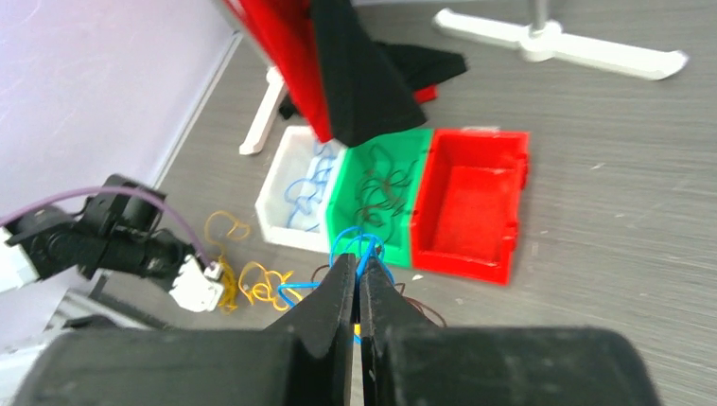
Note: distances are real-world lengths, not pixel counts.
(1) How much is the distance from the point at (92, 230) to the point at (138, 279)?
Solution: roughly 0.305 metres
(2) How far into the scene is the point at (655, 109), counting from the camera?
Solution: Depth: 0.526 metres.
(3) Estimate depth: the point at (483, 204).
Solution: Somewhere near 0.556 metres.
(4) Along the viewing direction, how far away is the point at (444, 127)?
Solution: Approximately 0.638 metres.
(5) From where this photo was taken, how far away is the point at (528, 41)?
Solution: Roughly 0.614 metres.
